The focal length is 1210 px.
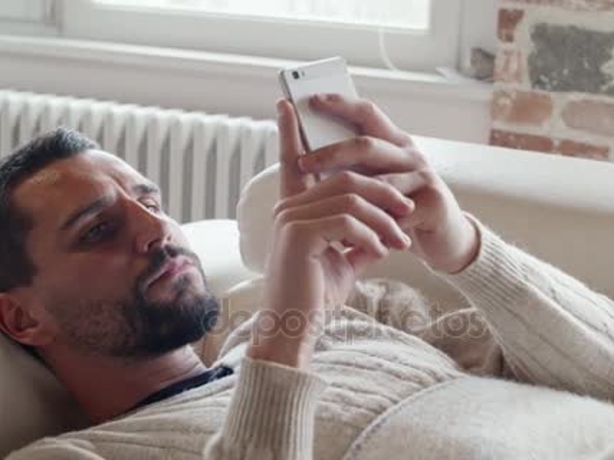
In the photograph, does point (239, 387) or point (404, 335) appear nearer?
point (239, 387)

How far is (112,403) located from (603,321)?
582 mm

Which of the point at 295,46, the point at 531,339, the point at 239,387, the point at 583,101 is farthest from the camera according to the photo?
the point at 295,46

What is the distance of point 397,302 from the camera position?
1.49 meters

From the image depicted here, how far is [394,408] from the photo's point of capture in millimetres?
1263

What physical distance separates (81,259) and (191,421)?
0.25 metres

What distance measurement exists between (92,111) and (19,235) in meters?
1.17

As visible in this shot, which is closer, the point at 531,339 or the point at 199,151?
the point at 531,339

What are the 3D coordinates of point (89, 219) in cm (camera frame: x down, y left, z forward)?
(-1, 25, 142)

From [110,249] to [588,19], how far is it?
112 cm

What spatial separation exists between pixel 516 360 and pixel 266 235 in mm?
370

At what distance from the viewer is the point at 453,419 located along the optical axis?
123 centimetres

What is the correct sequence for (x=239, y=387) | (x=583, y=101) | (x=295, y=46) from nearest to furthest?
(x=239, y=387), (x=583, y=101), (x=295, y=46)

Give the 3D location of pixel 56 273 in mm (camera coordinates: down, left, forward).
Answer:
(51, 289, 1411)

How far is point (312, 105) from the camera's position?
3.86 ft

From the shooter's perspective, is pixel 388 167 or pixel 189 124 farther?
pixel 189 124

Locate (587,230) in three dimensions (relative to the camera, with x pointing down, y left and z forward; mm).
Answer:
(1, -336, 1447)

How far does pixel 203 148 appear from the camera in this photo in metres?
2.48

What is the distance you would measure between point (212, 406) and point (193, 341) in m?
0.13

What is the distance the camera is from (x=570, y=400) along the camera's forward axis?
4.29 feet

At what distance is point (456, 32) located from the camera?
2467 mm

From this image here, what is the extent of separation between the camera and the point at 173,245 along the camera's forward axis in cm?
144

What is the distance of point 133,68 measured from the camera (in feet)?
8.70
